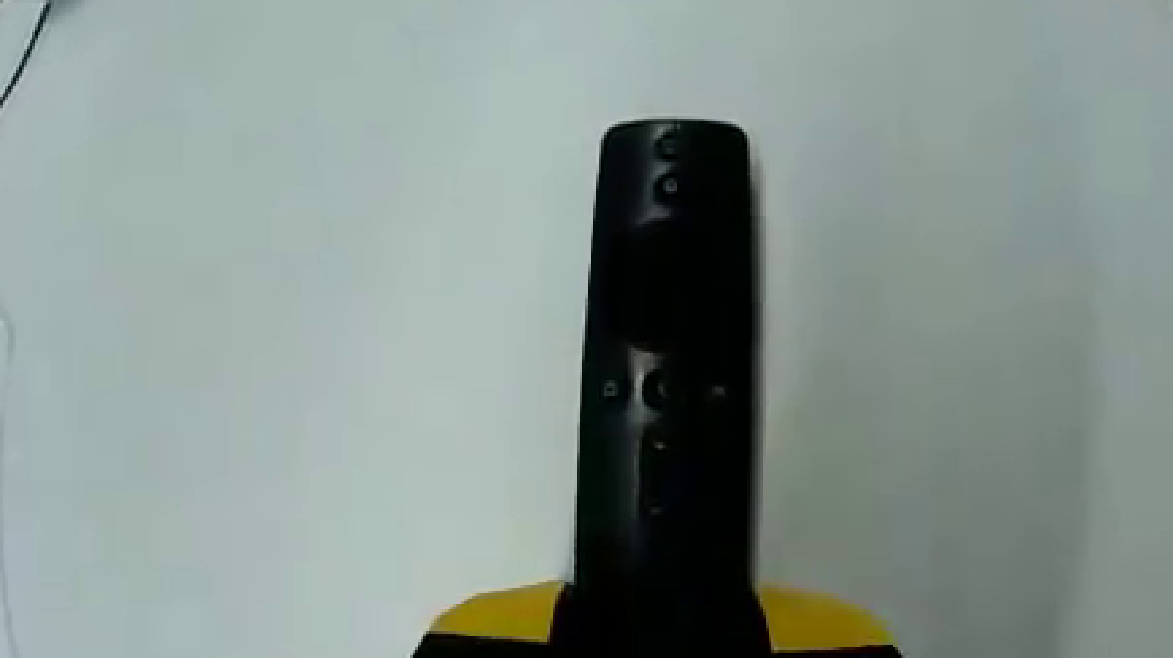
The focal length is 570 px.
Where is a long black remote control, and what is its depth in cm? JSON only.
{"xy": [662, 602], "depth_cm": 9.8}
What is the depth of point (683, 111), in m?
0.152
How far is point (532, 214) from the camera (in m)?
0.144
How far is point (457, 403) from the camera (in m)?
0.132
